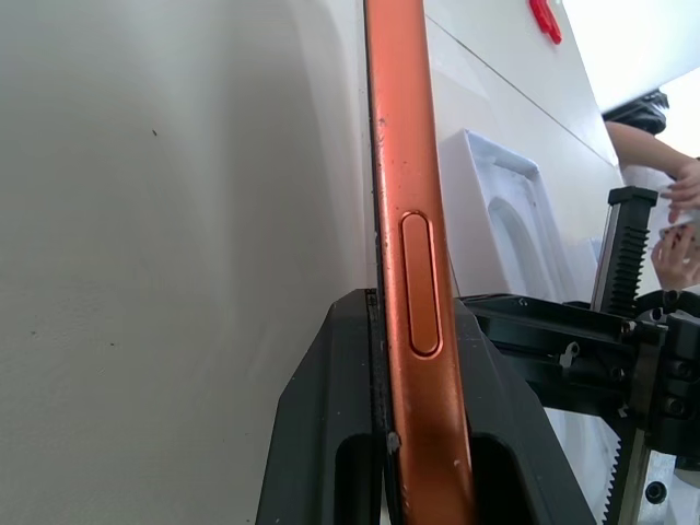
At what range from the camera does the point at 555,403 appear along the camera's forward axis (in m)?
0.129

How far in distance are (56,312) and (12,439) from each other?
0.021m

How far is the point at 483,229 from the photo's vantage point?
0.565 ft

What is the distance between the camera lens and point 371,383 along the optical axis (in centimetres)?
6.5

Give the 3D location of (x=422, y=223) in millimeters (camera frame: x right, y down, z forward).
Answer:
(11, -6, 64)

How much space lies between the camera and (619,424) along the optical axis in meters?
0.130

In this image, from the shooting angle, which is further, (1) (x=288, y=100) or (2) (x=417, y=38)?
(1) (x=288, y=100)

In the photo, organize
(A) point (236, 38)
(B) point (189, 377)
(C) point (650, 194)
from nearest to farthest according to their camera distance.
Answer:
(B) point (189, 377)
(A) point (236, 38)
(C) point (650, 194)

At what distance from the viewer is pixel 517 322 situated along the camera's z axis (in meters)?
0.124

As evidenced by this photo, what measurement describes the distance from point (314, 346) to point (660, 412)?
0.109 m

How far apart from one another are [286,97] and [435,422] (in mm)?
112

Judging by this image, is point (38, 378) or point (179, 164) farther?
point (179, 164)

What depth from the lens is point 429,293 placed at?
0.201 feet

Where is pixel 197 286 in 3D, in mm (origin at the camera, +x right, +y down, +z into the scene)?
(-34, 4, 97)

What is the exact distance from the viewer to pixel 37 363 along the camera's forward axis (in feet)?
0.237

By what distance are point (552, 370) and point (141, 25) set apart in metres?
0.145

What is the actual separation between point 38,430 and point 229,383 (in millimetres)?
36

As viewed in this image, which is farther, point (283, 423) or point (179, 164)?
point (179, 164)

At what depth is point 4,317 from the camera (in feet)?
0.232

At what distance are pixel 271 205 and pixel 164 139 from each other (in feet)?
0.103

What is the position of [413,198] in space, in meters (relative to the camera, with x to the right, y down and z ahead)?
(0.010, -0.010, 0.065)

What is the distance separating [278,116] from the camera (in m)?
0.130

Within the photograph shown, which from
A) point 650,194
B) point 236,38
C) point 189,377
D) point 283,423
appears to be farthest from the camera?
point 650,194
